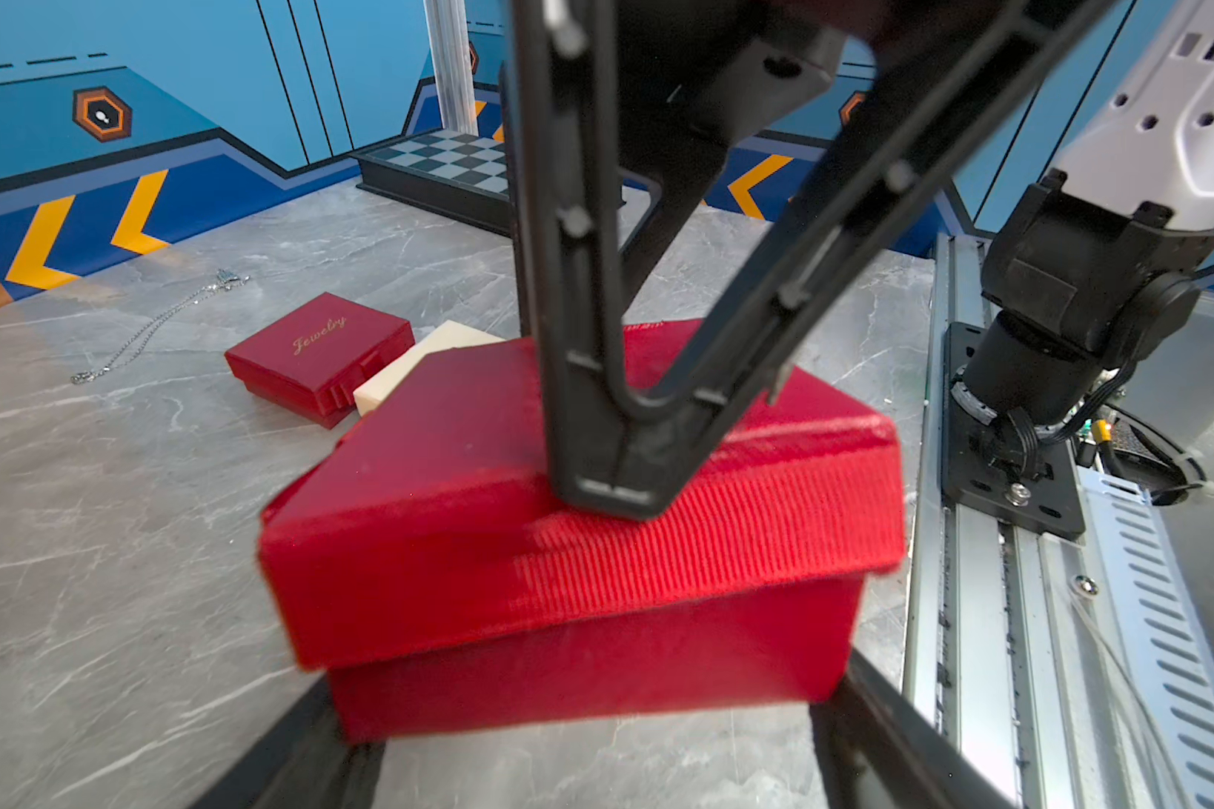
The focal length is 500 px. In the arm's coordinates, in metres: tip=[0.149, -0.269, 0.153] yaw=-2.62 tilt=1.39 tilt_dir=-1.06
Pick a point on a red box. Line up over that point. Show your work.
Red box: at (303, 363)
Where the gripper would land: (602, 653)
Error right in the image ≈ -0.189 m
Error up in the image ≈ 0.216 m
Image right, in the arm's axes = (cos(yaw), sin(yaw)) = (cos(-2.62), sin(-2.62)) = (-0.867, -0.498)
Image up, in the arm's axes = (-sin(yaw), cos(yaw)) = (0.498, -0.867)
Move = error right * image right + error up * image up = -0.189 * (-0.867, -0.498) + 0.216 * (0.498, -0.867) = (0.271, -0.093) m
New position = tip + move = (0.149, -0.269) + (0.271, -0.093) = (0.420, -0.362) m
Length of the move = sqrt(0.271^2 + (-0.093)^2) = 0.287 m
Lined up before moving (within 0.02 m)? 0.287 >= 0.02, so no
